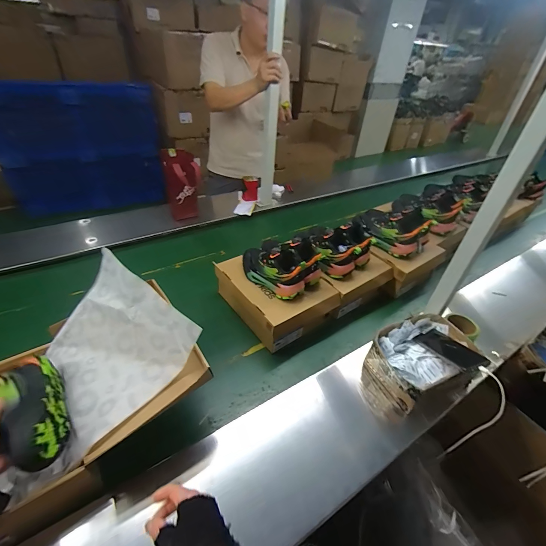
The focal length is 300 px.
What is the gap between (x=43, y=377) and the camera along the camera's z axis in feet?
1.765

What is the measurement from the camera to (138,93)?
2.293 meters

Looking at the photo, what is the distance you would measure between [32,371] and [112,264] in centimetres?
23.4

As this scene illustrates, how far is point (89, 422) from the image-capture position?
21.25 inches

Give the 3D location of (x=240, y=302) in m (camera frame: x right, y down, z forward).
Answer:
(-0.090, 0.083, 0.842)

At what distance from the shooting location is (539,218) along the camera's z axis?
1.649 meters

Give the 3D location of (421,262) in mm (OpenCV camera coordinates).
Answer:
(511, -37, 1024)

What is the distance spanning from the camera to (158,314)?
0.569m

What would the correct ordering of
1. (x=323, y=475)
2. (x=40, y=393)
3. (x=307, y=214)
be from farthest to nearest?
(x=307, y=214)
(x=323, y=475)
(x=40, y=393)

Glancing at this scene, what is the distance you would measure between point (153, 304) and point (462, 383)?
28.09 inches

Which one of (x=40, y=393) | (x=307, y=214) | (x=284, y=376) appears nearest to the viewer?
(x=40, y=393)

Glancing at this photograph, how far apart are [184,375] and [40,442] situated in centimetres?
22.8

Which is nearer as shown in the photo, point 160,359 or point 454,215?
point 160,359

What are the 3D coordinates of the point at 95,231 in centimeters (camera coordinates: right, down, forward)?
(-75.4, -17.6, 127.3)

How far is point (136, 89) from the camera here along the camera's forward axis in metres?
2.297

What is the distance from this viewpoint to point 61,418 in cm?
53.0

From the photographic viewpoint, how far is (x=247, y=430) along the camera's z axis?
0.649 m

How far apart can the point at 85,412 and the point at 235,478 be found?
0.306 meters

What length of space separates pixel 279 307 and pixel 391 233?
483mm

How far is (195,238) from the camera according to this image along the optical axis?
126.5 centimetres

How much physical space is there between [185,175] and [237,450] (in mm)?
974

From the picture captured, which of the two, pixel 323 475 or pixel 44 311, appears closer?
pixel 323 475

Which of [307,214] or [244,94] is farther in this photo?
[307,214]
